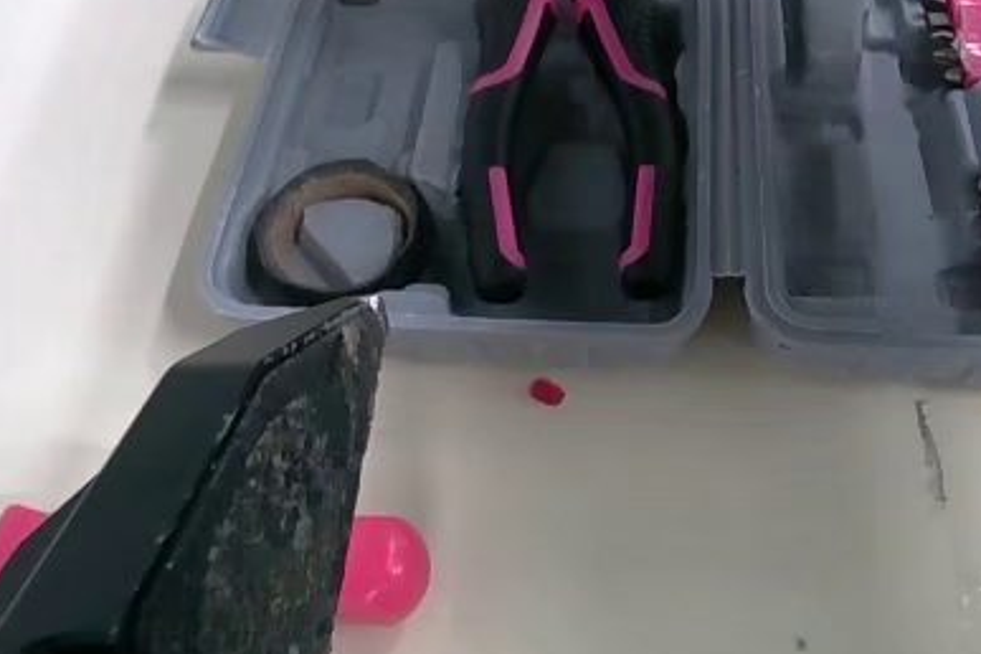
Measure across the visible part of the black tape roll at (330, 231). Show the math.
Physical size: about 4.3 cm
Edge pixels: (249, 246), (429, 213)
Size in the image = sqrt((429 - 249)^2 + (246 - 213)^2) = 183 px
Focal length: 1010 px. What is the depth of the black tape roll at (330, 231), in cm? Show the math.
Depth = focal length * physical size / size in the image = 1010 * 4.3 / 183 = 23.7 cm
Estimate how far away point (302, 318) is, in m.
0.088
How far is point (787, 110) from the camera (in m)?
0.274
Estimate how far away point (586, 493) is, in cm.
21.6
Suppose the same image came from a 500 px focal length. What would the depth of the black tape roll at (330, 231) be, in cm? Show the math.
Depth = focal length * physical size / size in the image = 500 * 4.3 / 183 = 11.7 cm
